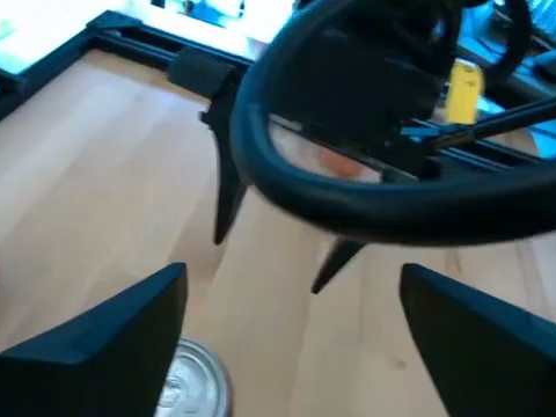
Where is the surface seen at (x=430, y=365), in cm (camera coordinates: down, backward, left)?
(3.9, -9.3, -3.7)

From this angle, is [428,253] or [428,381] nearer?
[428,381]

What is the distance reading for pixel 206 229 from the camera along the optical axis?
1.247ft

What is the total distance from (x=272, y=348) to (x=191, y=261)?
0.109 metres

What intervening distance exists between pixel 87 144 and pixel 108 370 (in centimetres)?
41.0

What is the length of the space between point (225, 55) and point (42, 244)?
386 mm

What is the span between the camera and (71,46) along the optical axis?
49.3cm

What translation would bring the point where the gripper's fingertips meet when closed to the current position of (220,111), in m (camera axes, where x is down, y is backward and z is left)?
(-0.072, -0.090, 0.035)

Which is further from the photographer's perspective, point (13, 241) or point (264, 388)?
point (13, 241)

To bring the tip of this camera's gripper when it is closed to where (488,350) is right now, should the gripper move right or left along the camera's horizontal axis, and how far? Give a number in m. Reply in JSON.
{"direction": "right", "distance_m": 0.036}

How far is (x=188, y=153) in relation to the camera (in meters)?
0.441

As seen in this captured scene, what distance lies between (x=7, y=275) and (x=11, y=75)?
0.248 metres

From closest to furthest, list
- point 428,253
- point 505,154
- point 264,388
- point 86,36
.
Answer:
point 264,388, point 428,253, point 86,36, point 505,154

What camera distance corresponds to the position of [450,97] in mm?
136

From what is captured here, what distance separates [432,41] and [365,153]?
6.1 cm

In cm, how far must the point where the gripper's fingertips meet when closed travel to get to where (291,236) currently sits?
29.1

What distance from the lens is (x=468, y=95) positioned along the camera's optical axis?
136 millimetres

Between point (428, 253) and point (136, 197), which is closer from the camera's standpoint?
point (136, 197)

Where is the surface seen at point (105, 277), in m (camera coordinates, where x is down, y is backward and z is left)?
(0.061, -0.322, 0.152)

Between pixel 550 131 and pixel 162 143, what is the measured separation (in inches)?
25.43

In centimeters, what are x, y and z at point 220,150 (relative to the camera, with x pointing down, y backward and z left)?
(-3.3, -21.2, 3.3)

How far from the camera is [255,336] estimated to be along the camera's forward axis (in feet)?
1.058

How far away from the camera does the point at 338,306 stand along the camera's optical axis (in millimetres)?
362

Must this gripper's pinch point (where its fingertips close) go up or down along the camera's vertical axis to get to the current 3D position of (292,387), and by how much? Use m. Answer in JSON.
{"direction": "down", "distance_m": 0.126}

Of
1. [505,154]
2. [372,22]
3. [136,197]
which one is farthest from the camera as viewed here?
[505,154]

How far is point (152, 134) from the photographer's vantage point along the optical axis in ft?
1.464

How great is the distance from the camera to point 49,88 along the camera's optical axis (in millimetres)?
453
